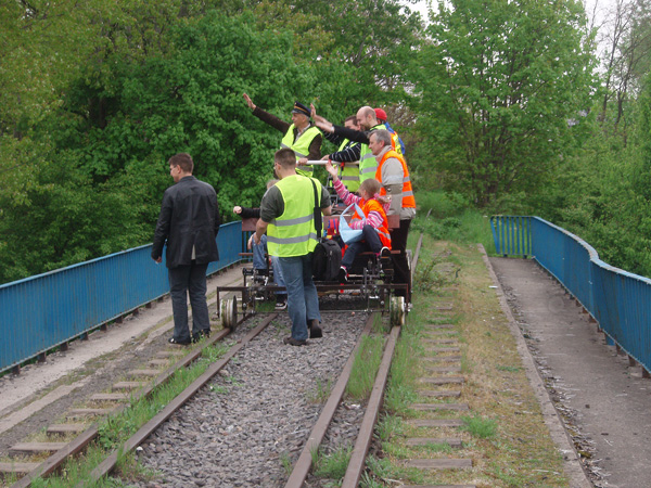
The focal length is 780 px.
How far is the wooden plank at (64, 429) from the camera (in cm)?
675.4
